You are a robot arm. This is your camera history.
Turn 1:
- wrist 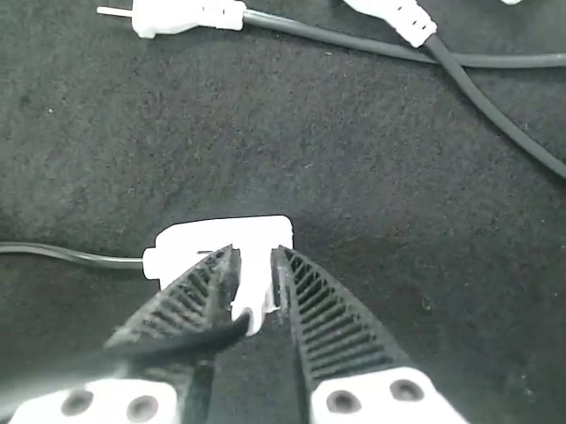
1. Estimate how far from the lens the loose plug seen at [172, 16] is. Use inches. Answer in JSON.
{"result_in": 5.8}
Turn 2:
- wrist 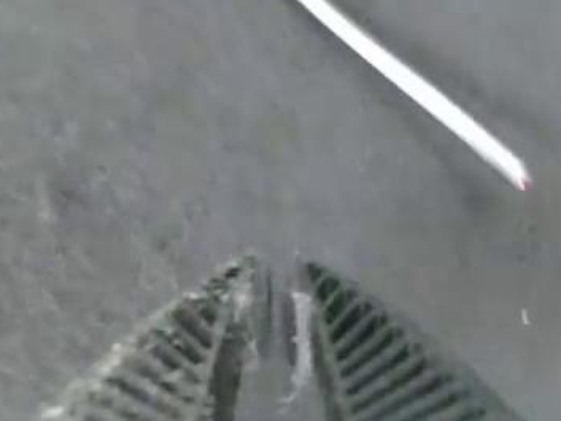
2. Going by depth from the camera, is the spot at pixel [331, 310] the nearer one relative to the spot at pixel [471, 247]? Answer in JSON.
{"result": true}
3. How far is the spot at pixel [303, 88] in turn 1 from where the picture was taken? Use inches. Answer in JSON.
{"result_in": 6.0}
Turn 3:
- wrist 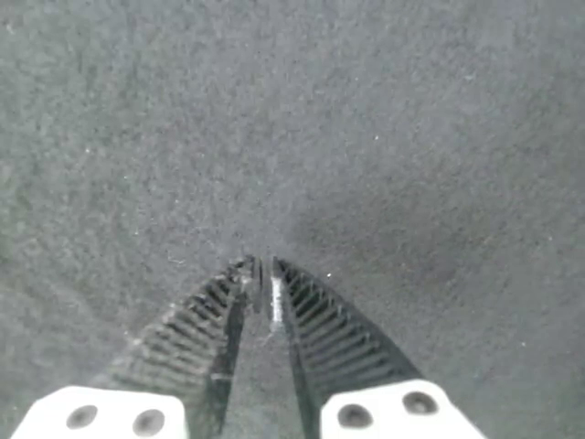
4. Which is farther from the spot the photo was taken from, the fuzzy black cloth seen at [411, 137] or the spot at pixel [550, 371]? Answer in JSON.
{"result": "spot at pixel [550, 371]"}
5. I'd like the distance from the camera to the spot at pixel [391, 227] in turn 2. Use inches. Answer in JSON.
{"result_in": 6.6}
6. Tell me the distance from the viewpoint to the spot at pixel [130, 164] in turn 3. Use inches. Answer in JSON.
{"result_in": 5.1}
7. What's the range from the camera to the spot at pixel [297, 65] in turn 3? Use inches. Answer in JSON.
{"result_in": 4.6}
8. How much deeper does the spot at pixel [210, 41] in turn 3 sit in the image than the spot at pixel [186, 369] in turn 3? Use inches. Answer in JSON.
{"result_in": 1.1}
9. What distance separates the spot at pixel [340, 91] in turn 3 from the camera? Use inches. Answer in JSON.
{"result_in": 4.7}
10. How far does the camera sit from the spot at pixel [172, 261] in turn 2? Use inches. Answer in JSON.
{"result_in": 6.7}
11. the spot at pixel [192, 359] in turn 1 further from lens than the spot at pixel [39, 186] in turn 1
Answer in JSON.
{"result": false}
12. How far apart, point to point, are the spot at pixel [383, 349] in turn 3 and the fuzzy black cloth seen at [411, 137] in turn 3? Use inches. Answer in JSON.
{"result_in": 2.5}
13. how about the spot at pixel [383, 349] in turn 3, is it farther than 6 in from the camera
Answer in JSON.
{"result": false}
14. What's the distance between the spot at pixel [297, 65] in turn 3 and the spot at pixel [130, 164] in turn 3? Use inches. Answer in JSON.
{"result_in": 2.3}
